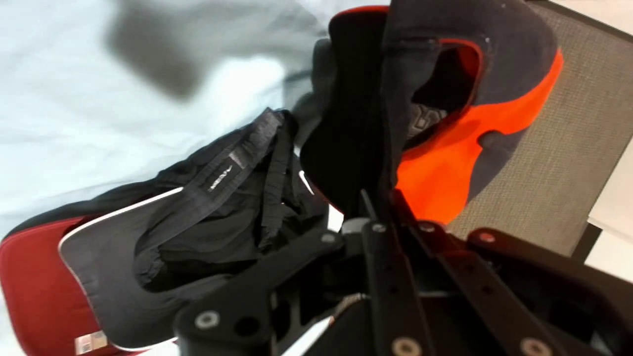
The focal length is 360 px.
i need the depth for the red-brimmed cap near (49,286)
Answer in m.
0.345 m
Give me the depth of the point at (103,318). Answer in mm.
358 mm
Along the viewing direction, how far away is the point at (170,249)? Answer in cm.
35.8 cm
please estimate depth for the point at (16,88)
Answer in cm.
27.2 cm
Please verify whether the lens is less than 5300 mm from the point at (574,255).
yes
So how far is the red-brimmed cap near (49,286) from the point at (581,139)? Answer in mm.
2440 mm
